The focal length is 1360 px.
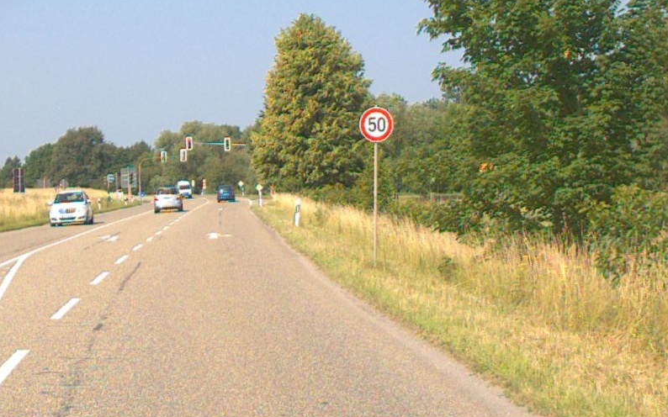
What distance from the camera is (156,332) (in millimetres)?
14426

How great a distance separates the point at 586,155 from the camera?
22972mm

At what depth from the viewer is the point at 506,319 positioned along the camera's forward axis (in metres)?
16.3

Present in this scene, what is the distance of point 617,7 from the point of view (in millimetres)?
25242

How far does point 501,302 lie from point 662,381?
780 cm

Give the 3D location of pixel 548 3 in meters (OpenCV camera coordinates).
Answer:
(3.56, -3.27, 23.17)

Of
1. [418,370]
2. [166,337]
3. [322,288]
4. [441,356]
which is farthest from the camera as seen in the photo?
[322,288]

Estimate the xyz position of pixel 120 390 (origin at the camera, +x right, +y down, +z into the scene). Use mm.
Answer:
(-1615, 1323, 10249)

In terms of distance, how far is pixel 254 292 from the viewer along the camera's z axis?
2015 cm

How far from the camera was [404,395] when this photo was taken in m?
10.5

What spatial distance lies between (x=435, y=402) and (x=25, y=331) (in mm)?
5832

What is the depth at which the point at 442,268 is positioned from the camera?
80.6 ft

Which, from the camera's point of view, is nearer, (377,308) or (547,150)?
(377,308)

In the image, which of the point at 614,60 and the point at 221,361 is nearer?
the point at 221,361

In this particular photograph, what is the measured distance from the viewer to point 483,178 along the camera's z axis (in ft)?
71.5

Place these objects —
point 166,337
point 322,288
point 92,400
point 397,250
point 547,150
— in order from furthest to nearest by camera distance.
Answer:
point 397,250, point 547,150, point 322,288, point 166,337, point 92,400

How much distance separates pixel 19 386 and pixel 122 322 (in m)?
4.95

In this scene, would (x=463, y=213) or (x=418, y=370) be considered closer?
(x=418, y=370)

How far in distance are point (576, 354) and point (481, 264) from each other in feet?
29.8

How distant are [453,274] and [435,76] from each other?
129 inches

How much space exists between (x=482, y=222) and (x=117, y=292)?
7.35 meters

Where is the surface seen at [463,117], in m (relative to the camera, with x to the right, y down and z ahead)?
(2.17, -1.46, 23.21)

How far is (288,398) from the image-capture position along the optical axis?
1002 cm
